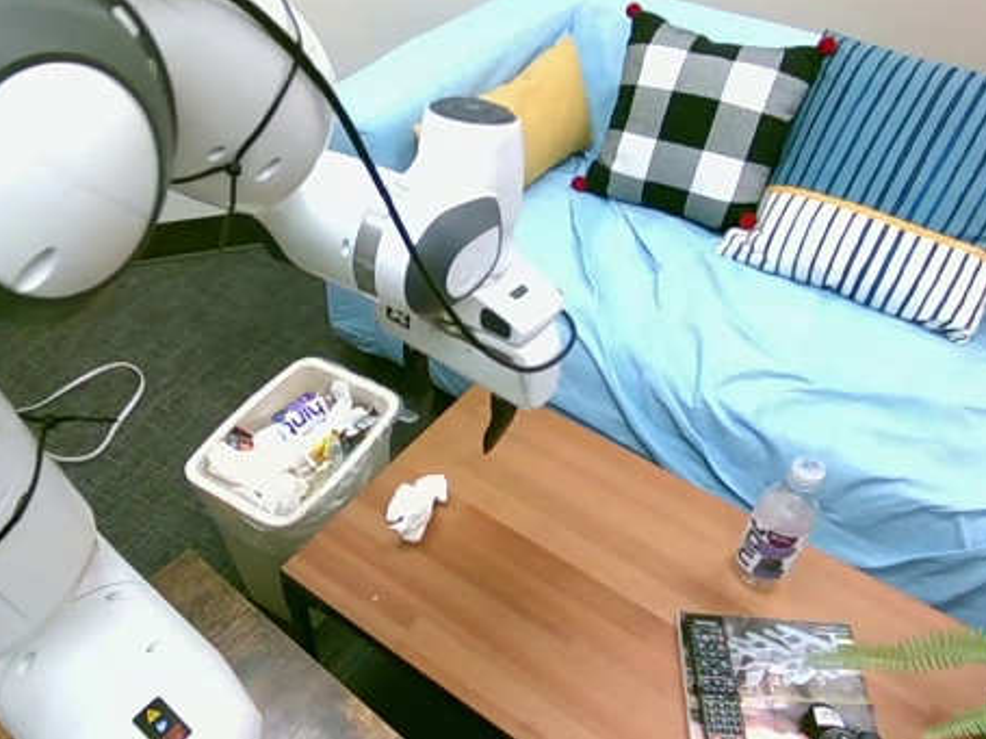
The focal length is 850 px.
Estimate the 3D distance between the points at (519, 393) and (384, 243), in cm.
21.9
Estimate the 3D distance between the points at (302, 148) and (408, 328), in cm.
40.8
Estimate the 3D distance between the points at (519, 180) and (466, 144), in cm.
6.6
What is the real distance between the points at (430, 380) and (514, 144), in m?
0.289
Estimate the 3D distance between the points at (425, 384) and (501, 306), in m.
0.184
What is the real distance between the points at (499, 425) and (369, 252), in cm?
26.9
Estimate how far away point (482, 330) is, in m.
0.732
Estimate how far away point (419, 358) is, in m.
0.848
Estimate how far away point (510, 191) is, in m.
0.661
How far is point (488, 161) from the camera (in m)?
0.628
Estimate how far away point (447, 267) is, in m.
0.605
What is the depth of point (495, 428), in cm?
82.2
